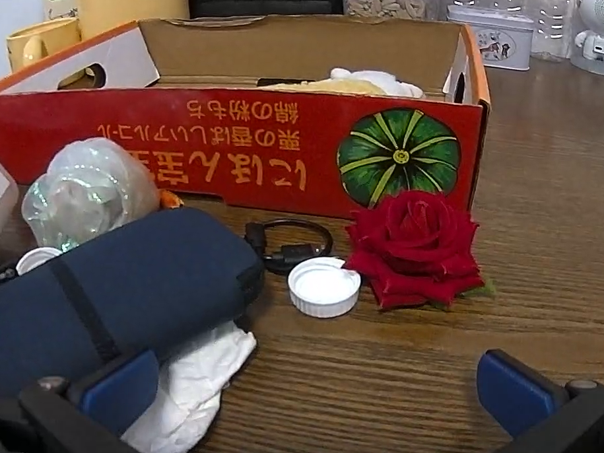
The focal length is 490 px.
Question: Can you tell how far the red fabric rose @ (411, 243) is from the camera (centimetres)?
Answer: ~19.2 cm

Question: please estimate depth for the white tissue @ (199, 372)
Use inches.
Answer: ~6.4 in

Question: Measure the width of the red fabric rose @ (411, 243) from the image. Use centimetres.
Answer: ~5.0 cm

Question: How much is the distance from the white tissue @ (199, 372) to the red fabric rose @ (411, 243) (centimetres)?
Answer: ~9.4 cm

